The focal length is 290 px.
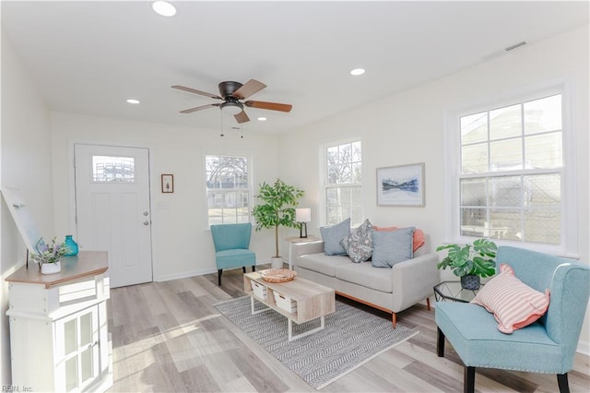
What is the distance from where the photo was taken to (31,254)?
1.95 metres

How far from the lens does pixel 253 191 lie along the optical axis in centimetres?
552

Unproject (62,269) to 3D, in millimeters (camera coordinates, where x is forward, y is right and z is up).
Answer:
(1973, -1586, -499)

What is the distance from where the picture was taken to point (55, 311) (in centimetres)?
174

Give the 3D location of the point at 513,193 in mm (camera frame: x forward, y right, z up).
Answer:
(2730, 2056, 30)

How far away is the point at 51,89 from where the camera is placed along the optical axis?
312 centimetres

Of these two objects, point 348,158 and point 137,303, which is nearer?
point 137,303

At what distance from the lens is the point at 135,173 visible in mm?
4445

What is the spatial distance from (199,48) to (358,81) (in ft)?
5.46

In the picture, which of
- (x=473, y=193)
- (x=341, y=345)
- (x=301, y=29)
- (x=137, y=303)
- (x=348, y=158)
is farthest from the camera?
(x=348, y=158)

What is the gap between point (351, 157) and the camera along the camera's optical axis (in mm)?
4379

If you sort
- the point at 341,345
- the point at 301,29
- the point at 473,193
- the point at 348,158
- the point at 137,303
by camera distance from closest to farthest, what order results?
the point at 301,29
the point at 341,345
the point at 473,193
the point at 137,303
the point at 348,158

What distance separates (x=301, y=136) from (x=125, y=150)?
2.83m

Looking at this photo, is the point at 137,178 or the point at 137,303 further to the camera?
the point at 137,178

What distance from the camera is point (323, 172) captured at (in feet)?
15.9

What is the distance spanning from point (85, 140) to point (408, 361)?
4.72 m

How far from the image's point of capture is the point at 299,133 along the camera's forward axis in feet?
17.3

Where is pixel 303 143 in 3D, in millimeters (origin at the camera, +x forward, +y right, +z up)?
(5148, 156, 942)

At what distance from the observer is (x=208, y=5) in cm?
184

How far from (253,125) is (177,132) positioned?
1.26 metres

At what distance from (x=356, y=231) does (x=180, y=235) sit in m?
2.91

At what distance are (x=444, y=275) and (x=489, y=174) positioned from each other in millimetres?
1159

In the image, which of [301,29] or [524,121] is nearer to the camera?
[301,29]
